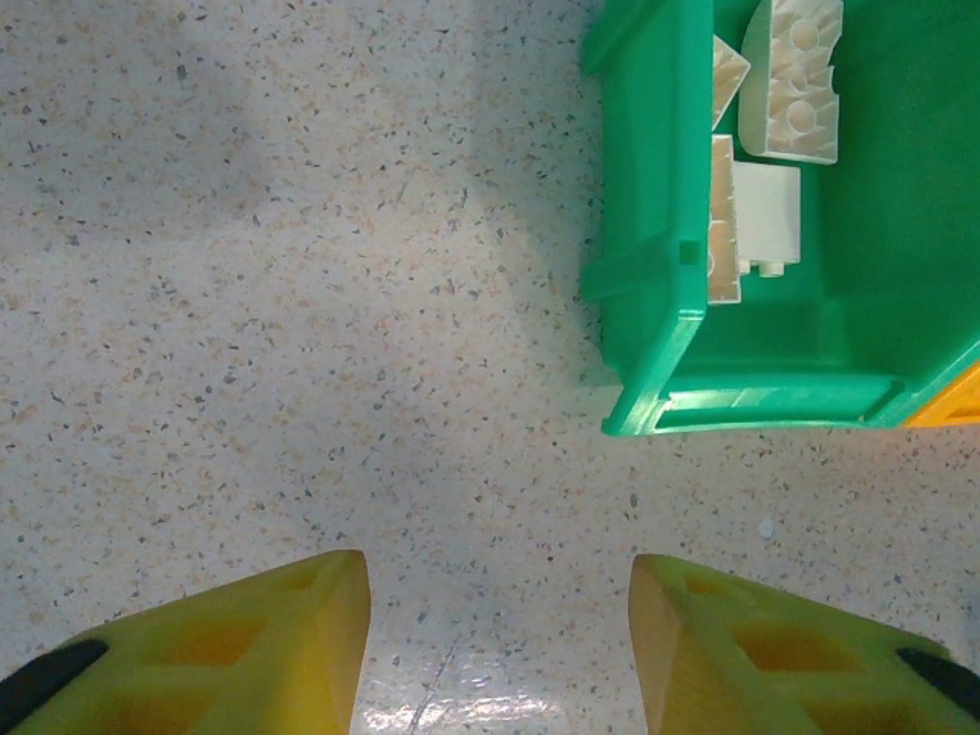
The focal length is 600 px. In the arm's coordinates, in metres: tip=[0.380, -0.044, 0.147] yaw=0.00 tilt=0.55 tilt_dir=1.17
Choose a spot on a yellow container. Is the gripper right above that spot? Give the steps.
Yellow container: at (954, 406)
Spot straight below the gripper: (416, 470)
Error right in the picture ≈ 0.198 m
Error up in the picture ≈ 0.025 m
Picture right, in the arm's axes = (cos(yaw), sin(yaw)) = (cos(0.00), sin(0.00)) = (1.000, 0.000)
Picture up, in the arm's axes = (-sin(yaw), cos(yaw)) = (0.000, 1.000)
Move = error right × picture right + error up × picture up = 0.198 × (1.000, 0.000) + 0.025 × (0.000, 1.000) = (0.198, 0.025) m
Goal = tip + move = (0.380, -0.044) + (0.198, 0.025) = (0.578, -0.019) m
Distance to move = √(0.198² + 0.025²) = 0.200 m
Lined up (within 0.02 m)? 0.200 ≥ 0.02, so no
